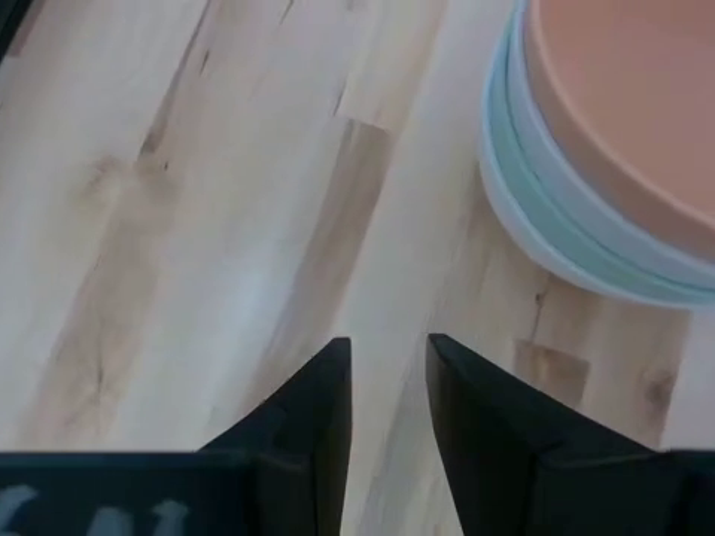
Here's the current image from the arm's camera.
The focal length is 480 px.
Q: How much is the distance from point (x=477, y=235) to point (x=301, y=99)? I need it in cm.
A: about 12.3 cm
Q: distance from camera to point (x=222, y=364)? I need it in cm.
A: about 24.2 cm
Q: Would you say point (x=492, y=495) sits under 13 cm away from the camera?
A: yes
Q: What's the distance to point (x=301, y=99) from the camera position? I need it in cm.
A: about 26.9 cm
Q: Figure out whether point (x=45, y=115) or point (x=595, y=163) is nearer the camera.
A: point (x=595, y=163)
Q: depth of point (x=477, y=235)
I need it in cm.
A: about 25.9 cm
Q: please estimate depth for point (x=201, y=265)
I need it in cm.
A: about 25.0 cm
